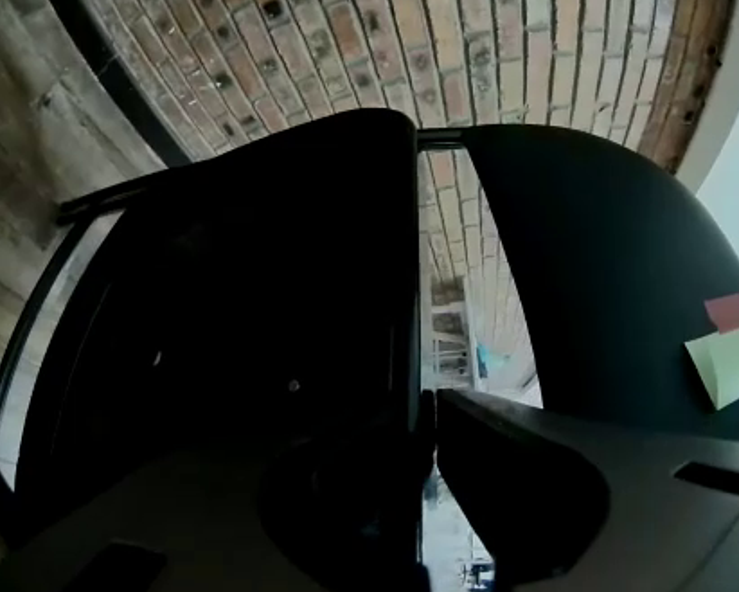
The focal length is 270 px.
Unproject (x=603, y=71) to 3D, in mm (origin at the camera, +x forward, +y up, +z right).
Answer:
(302, 443, 449)

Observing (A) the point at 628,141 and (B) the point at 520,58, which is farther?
(A) the point at 628,141

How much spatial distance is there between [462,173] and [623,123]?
42.4 centimetres

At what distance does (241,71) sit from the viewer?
1.395ft

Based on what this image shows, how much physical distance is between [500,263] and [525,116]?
58.2cm

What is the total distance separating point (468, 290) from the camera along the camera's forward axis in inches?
40.56

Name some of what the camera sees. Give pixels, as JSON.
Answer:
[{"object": "green note", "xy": [738, 362]}, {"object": "red note", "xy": [730, 313]}]

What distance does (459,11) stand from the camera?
29.1 centimetres

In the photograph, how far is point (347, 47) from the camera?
37.6cm

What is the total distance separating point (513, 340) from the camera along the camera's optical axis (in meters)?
1.717

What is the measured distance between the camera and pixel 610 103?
13.97 inches

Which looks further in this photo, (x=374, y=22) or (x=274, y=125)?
(x=274, y=125)

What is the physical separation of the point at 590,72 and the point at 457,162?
0.359 m

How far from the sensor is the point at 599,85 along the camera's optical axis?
33.1 cm

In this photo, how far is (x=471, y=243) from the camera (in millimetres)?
837

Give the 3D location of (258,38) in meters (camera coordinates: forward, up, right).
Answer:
(0.368, 0.458, -0.232)

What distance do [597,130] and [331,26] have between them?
0.618m
